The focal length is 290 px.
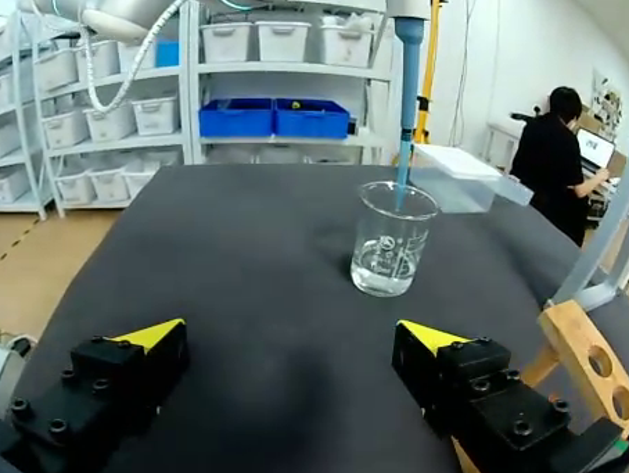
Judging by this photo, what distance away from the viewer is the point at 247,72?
1.803 meters

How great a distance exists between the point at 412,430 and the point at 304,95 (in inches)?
85.17

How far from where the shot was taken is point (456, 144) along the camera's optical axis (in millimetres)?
2246

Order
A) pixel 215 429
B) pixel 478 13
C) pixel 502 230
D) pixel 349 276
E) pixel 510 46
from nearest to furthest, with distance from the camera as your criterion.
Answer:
1. pixel 215 429
2. pixel 349 276
3. pixel 502 230
4. pixel 478 13
5. pixel 510 46

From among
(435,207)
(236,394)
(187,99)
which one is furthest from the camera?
(187,99)

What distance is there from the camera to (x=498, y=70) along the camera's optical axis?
1941mm

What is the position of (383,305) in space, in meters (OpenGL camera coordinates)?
(0.058, -0.058, -0.236)

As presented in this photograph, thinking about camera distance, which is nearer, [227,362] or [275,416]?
[275,416]

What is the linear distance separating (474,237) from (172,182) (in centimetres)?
44.8

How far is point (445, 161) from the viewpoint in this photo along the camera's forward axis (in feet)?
1.276

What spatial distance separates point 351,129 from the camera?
5.682 ft

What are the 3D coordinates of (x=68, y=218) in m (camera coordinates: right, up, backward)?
(-1.815, 0.107, -1.602)

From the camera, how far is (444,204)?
39.4cm

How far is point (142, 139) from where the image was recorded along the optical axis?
1.473 m

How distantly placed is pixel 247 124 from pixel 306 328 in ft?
4.845

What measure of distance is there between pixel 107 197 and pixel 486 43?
3250 millimetres

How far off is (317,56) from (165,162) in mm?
1185

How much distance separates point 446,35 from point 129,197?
263.1 centimetres

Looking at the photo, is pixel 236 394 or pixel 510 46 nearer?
pixel 236 394

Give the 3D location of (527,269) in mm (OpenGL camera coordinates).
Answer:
(260, -44, -286)

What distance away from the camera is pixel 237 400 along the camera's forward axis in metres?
0.154

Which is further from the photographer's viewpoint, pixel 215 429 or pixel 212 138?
pixel 212 138

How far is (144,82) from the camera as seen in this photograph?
5.368ft
